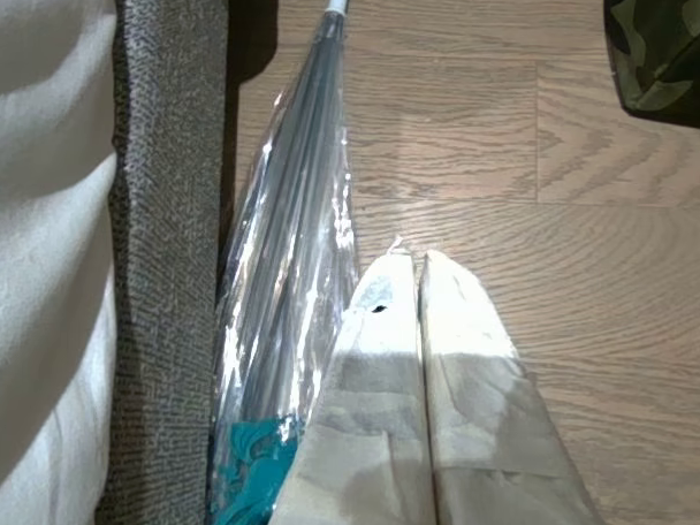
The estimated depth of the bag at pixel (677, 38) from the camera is 58.0 centimeters.
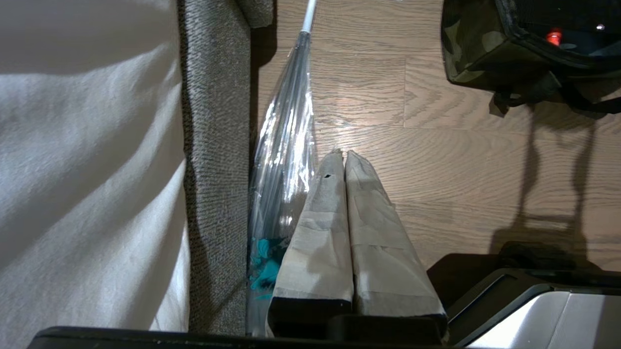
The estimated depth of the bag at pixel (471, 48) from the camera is 49.7 centimeters.
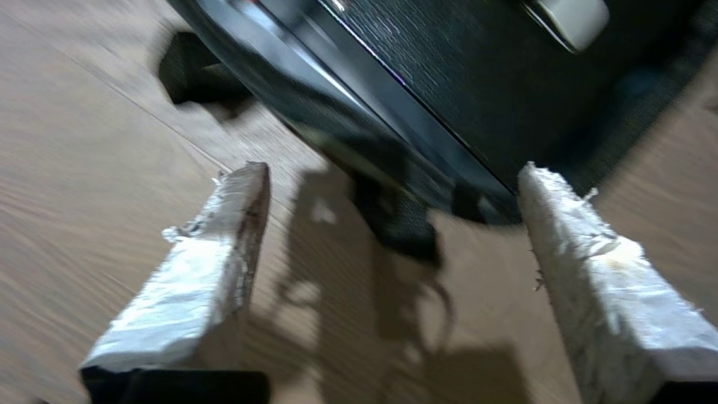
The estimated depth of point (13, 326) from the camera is 34.0 centimeters.
